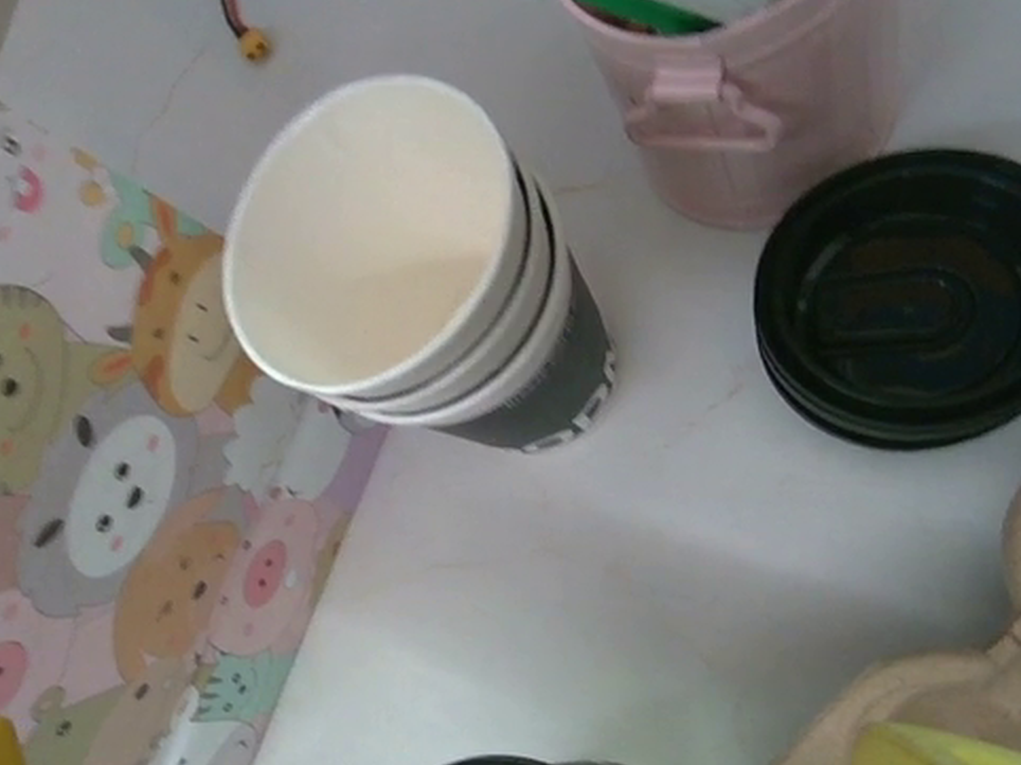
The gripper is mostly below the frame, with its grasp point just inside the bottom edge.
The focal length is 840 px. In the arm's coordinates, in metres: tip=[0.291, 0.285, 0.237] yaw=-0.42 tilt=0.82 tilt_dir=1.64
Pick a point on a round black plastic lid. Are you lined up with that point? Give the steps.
Round black plastic lid: pixel (933, 282)
Going straight down, the gripper lands at: (724, 697)
Error right in the picture ≈ 0.076 m
Error up in the picture ≈ 0.126 m
Picture right, in the arm's axes = (cos(yaw), sin(yaw)) = (cos(-0.42), sin(-0.42)) = (0.913, -0.408)
Picture up, in the arm's axes = (-sin(yaw), cos(yaw)) = (0.408, 0.913)
Move = error right × picture right + error up × picture up = 0.076 × (0.913, -0.408) + 0.126 × (0.408, 0.913) = (0.121, 0.084) m
Target = tip + move = (0.291, 0.285) + (0.121, 0.084) = (0.412, 0.369) m
Distance to move = √(0.121² + 0.084²) = 0.147 m
Lined up (within 0.02 m)? 0.147 ≥ 0.02, so no
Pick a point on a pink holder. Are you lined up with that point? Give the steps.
Pink holder: pixel (750, 109)
Going straight down, the gripper lands at: (724, 697)
Error right in the picture ≈ 0.032 m
Error up in the picture ≈ 0.161 m
Picture right, in the arm's axes = (cos(yaw), sin(yaw)) = (cos(-0.42), sin(-0.42)) = (0.913, -0.408)
Picture up, in the arm's axes = (-sin(yaw), cos(yaw)) = (0.408, 0.913)
Move = error right × picture right + error up × picture up = 0.032 × (0.913, -0.408) + 0.161 × (0.408, 0.913) = (0.095, 0.134) m
Target = tip + move = (0.291, 0.285) + (0.095, 0.134) = (0.386, 0.419) m
Distance to move = √(0.095² + 0.134²) = 0.164 m
Lined up (within 0.02 m)? 0.164 ≥ 0.02, so no
